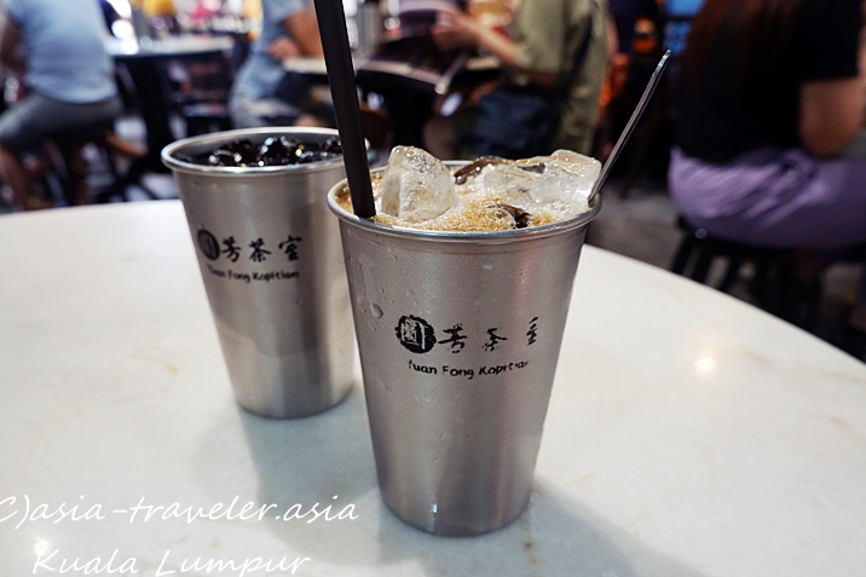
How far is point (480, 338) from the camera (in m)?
0.183
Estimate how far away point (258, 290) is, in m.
0.249
